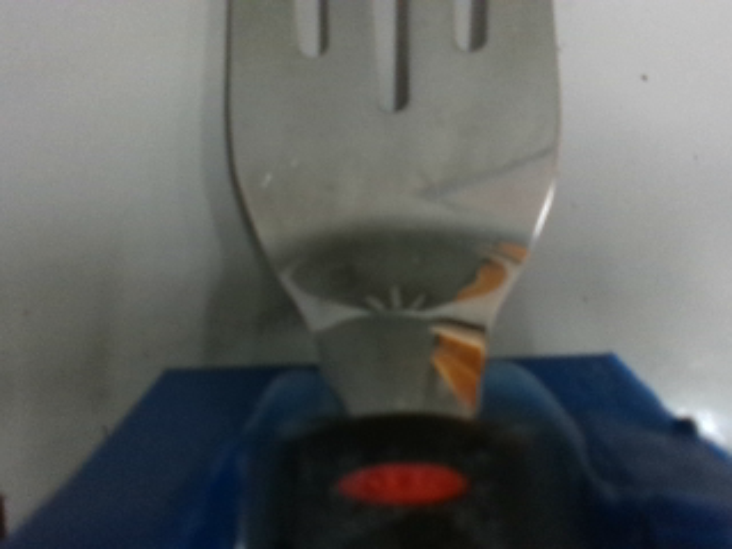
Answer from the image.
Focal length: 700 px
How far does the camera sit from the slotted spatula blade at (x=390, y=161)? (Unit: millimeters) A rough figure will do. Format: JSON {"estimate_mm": 86}
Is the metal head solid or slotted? It is slotted.
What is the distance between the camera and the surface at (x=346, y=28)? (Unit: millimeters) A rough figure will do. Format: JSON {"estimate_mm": 90}
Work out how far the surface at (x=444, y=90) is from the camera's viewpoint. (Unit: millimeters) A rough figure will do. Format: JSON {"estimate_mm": 88}
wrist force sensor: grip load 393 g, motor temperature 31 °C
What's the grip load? 393 g
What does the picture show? A blurry close-up of a slotted metal utensil with a black handle bearing a red oval, over a pale surface with blue gripper parts at the bottom.
